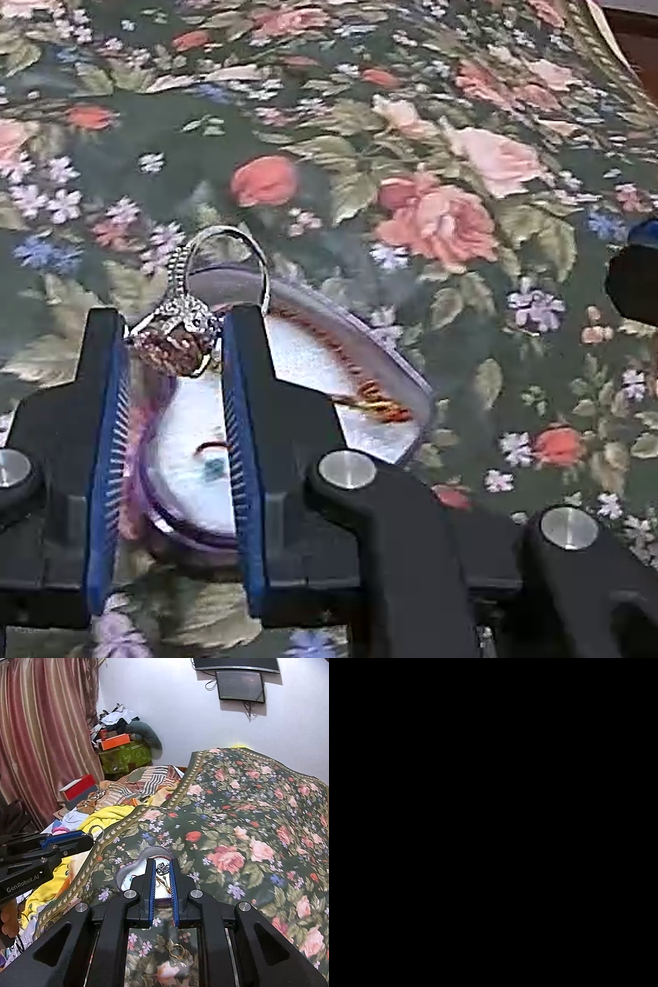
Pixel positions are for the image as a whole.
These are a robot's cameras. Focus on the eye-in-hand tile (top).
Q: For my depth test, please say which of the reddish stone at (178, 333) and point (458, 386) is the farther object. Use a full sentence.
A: Out of the reddish stone at (178, 333) and point (458, 386), the one further from the camera is point (458, 386).
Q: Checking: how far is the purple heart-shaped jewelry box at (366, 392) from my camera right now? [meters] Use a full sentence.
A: In this image, the depth of the purple heart-shaped jewelry box at (366, 392) is roughly 0.252 m.
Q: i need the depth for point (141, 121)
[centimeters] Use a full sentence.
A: The distance between the lens and point (141, 121) is 31.4 cm.
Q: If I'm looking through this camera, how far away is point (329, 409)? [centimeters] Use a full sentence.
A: The z-distance from the camera to point (329, 409) is 10.1 cm.
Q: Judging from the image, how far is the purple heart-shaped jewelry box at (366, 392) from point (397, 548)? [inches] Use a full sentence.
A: Measured point to point, the purple heart-shaped jewelry box at (366, 392) and point (397, 548) are 7.0 in apart.
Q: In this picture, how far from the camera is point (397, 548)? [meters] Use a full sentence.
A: The distance from the camera to point (397, 548) is 0.076 m.
